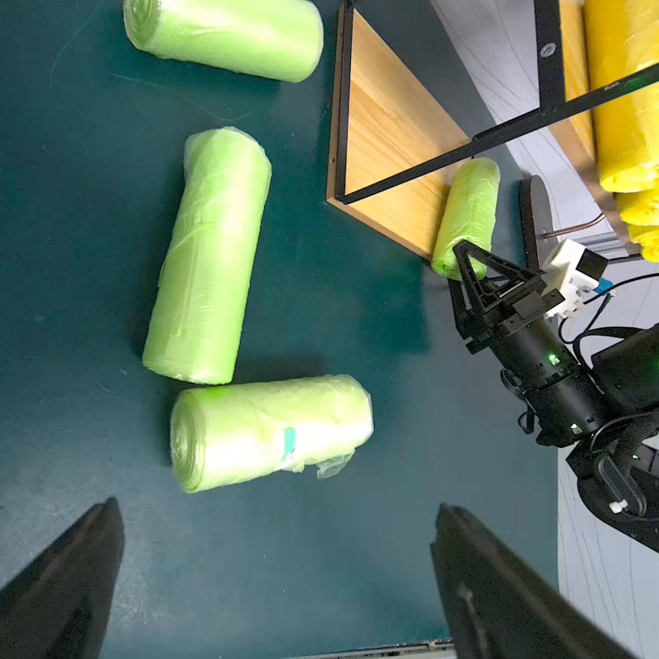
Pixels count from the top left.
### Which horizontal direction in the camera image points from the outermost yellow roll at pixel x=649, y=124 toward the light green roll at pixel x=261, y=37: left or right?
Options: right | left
left

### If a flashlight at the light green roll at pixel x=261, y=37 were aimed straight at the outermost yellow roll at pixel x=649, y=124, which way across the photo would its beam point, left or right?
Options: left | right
right

